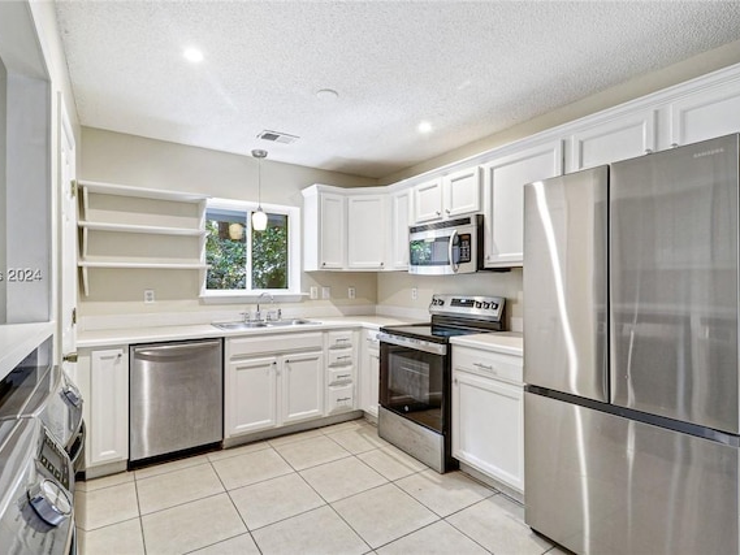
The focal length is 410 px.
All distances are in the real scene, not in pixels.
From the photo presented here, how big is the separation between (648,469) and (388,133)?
2708mm

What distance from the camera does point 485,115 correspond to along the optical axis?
297 cm

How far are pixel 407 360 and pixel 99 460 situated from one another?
2.14 meters

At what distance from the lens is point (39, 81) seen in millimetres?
1475

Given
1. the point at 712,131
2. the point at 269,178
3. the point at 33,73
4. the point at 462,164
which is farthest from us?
the point at 269,178

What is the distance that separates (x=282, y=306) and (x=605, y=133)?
9.70ft

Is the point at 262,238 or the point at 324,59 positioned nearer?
the point at 324,59

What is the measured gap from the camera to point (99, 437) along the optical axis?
101 inches

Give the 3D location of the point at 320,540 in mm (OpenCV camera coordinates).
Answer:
(-250, 1314, 2045)

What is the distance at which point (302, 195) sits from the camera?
4166 millimetres

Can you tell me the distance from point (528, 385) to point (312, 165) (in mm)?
3039

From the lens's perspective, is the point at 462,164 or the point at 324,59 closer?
the point at 324,59

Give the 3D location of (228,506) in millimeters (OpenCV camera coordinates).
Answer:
(-812, 1307, 2317)

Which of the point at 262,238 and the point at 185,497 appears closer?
the point at 185,497

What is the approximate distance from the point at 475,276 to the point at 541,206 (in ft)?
4.56

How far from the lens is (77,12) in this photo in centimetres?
177

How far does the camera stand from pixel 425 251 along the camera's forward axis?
134 inches

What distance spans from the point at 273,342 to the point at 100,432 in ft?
4.14

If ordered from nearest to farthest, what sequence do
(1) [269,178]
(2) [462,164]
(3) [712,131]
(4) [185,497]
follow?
(3) [712,131], (4) [185,497], (2) [462,164], (1) [269,178]

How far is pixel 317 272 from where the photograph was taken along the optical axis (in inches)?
167

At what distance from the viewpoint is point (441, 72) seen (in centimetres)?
235

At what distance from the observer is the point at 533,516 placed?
2.09m

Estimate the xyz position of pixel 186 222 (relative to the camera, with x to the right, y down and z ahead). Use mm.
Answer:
(-1603, -477, 3525)
